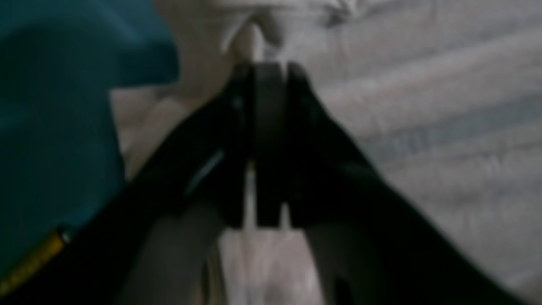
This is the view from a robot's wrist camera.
[request] Of the spot at (459, 203) and the spot at (76, 22), which sits deeper in the scene?
[reply] The spot at (459, 203)
[request] Estimate how far from the lens the spot at (524, 23) is. Report lengths in m.
[reply] About 0.175 m
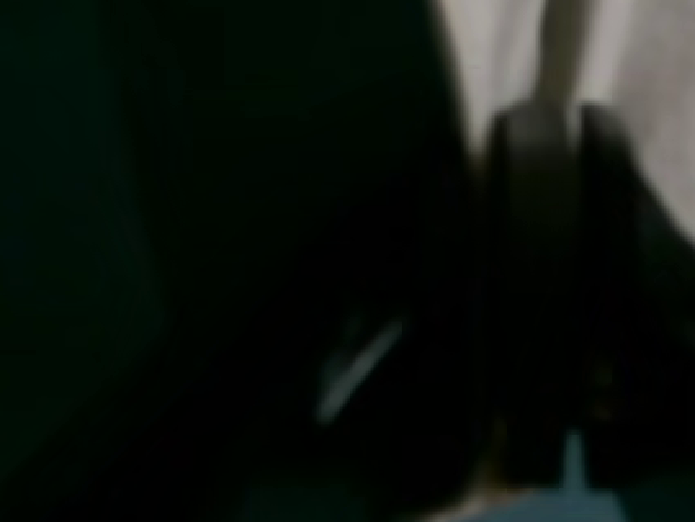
[request] Estimate how far from the lens the spot at (10, 355) is. Report lengths in m.
[reply] About 0.091 m
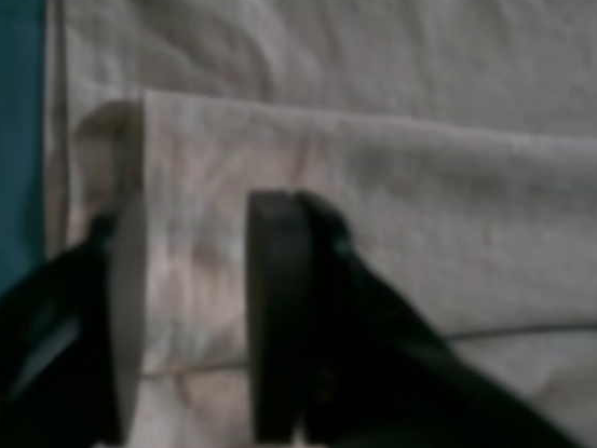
[request] Estimate how far from the lens the spot at (177, 240) is. Report lengths in m.
[reply] About 0.185 m
